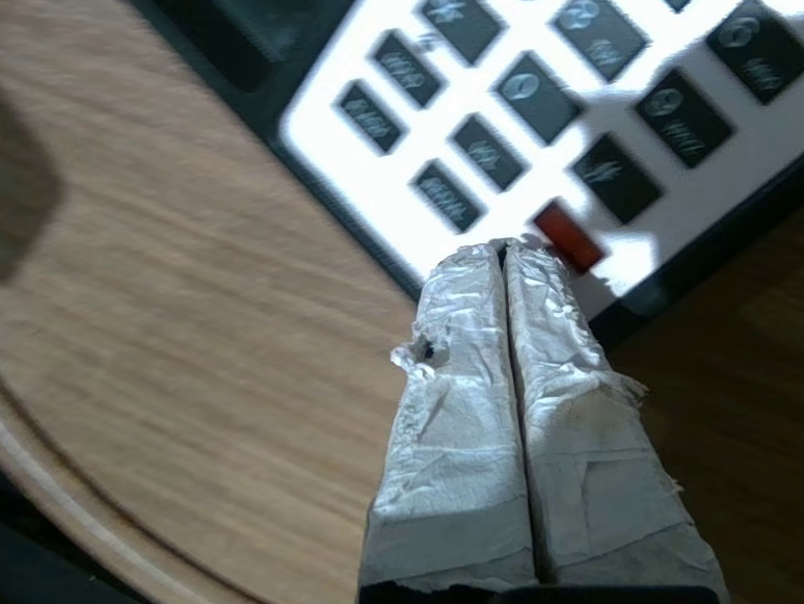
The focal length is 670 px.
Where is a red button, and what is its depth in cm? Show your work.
Location: (570, 240)
Opposite edges: (542, 211), (592, 265)
Apparent size = sqrt((592 - 542)**2 + (265 - 211)**2) = 74 px
Physical size ~ 1.4 cm
Depth = focal length * physical size / apparent size = 670 * 1.4 / 74 = 12.7 cm
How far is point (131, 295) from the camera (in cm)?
19.8
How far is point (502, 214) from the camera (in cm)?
12.5
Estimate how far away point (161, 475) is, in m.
0.217
